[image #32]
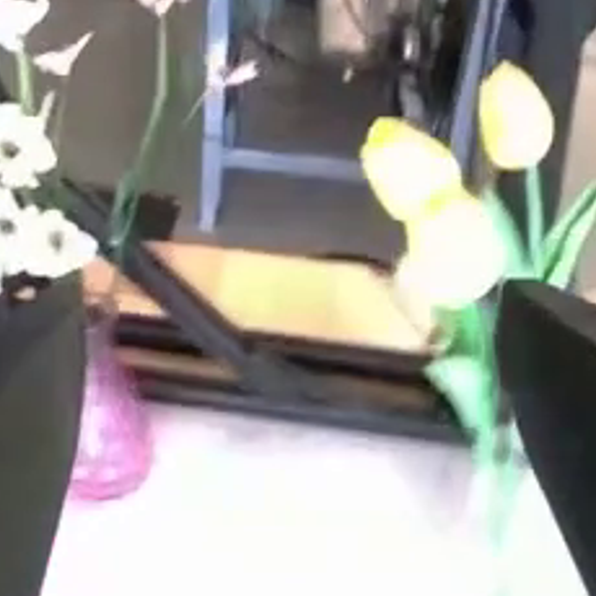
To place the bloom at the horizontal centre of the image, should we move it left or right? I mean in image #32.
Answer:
Left.
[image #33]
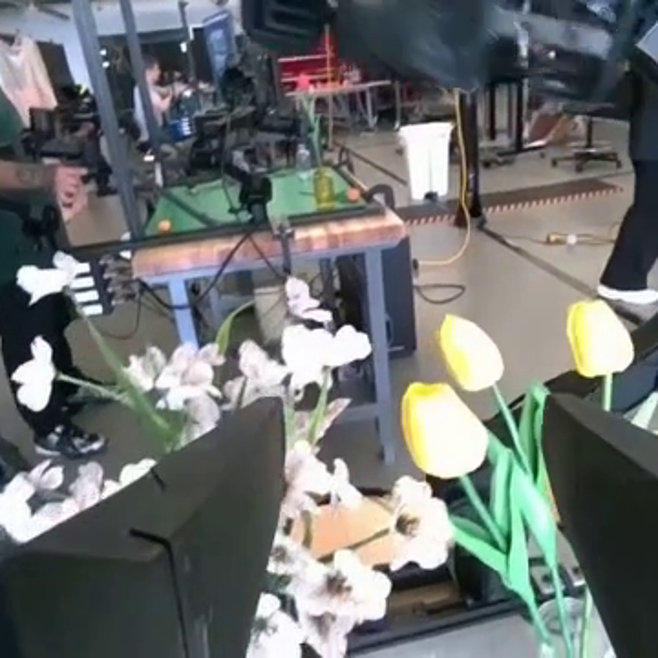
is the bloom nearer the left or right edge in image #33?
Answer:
Right.
